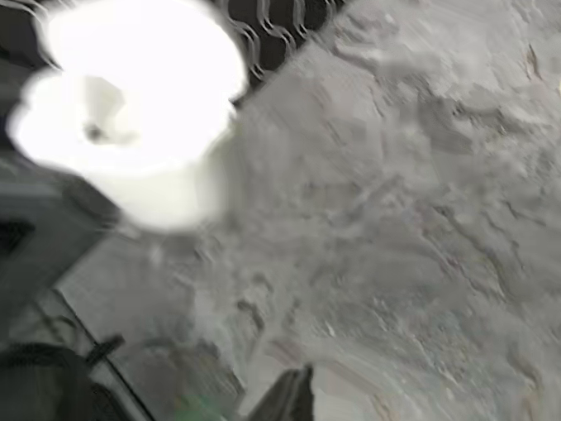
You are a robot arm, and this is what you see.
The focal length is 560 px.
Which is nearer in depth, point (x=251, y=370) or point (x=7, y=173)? Point (x=7, y=173).
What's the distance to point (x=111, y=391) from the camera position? About 52.5 centimeters.
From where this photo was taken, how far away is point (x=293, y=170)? About 57.8 centimeters.
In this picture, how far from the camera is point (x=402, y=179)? About 50.0 centimeters.
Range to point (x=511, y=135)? About 46.4 centimeters.
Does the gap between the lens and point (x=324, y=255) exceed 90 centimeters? No.
